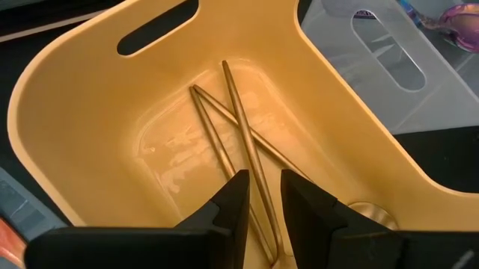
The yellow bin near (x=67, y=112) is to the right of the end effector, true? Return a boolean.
False
